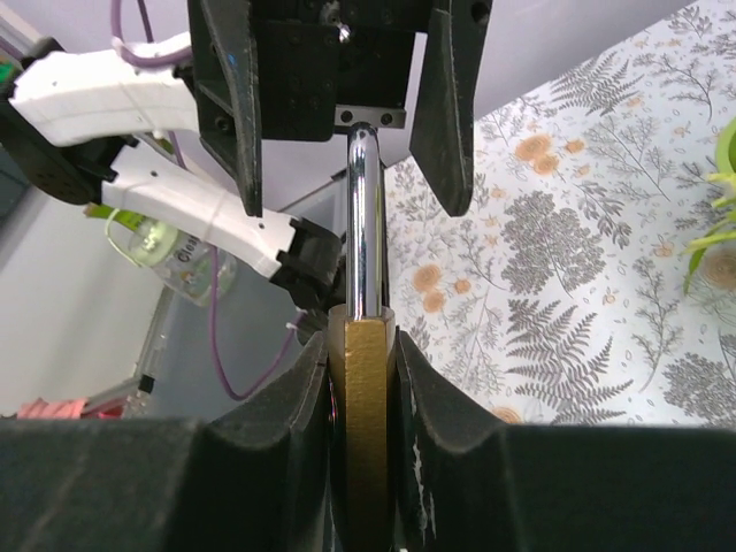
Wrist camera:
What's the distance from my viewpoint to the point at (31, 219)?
2193 mm.
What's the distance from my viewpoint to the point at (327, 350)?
119 mm.
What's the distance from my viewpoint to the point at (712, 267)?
386 mm.
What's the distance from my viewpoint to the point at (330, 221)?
778 mm.
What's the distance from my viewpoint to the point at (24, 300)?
2043 mm.
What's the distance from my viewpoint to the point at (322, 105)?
207 mm.
